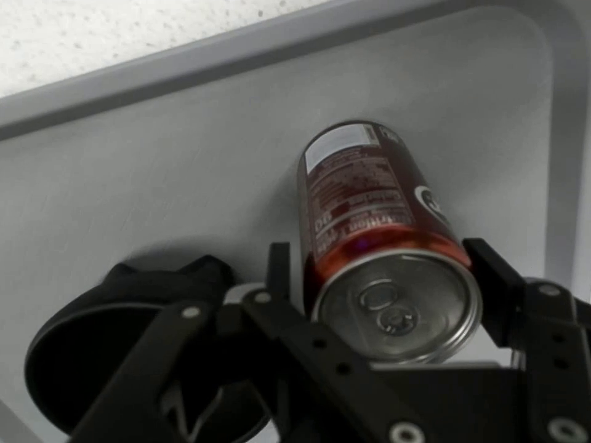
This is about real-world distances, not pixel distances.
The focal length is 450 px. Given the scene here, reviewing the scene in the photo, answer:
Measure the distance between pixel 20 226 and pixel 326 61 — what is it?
0.18 metres

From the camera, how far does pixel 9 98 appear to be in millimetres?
192

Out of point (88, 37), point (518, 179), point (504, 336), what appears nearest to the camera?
point (504, 336)

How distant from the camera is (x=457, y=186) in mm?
237

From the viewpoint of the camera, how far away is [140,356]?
0.10 meters

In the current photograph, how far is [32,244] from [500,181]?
0.838 feet

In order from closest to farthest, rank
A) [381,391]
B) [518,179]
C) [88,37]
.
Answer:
1. [381,391]
2. [88,37]
3. [518,179]

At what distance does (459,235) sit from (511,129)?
6.4cm

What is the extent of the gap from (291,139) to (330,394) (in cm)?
15.7

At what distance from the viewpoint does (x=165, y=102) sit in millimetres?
208

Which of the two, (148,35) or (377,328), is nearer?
(377,328)

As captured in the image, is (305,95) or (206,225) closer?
(305,95)

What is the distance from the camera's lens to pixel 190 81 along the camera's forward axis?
0.20 meters

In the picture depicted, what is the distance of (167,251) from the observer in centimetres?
25.4

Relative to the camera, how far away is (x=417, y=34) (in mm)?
194

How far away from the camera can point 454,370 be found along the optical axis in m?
0.09

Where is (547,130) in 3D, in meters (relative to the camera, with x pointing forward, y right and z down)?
(0.221, 0.124, -0.045)

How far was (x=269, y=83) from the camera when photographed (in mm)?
204

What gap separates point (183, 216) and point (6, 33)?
112 millimetres

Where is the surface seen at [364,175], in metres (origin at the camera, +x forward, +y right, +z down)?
(0.167, 0.026, -0.017)

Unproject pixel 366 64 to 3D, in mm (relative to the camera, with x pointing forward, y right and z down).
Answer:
(201, 32, -70)

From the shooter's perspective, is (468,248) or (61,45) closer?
(468,248)

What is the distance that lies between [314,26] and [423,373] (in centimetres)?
14.2
